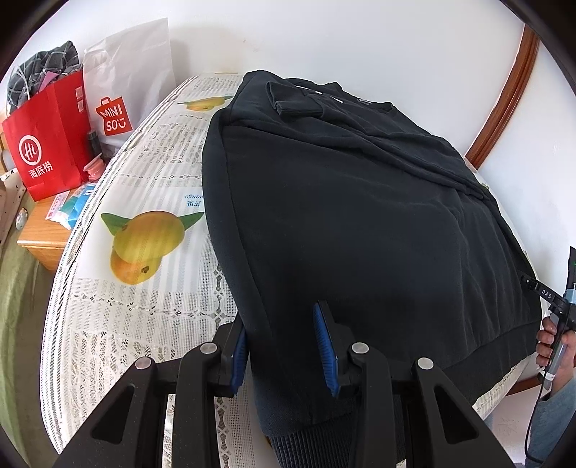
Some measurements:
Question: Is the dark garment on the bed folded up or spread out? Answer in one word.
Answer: Spread

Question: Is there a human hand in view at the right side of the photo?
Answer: Yes, there is.

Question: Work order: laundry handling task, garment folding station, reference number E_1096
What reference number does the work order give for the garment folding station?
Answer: E_1096

Question: Identify the one closer to the camera: the sweater near (360, 223) or the bed near (144, 299). Answer in a sentence.
Answer: I'd say the bed.

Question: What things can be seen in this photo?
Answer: A dark garment on a patterned bedspread, a red bag, a white bag, a small wooden table, black grippers and a person's hand.

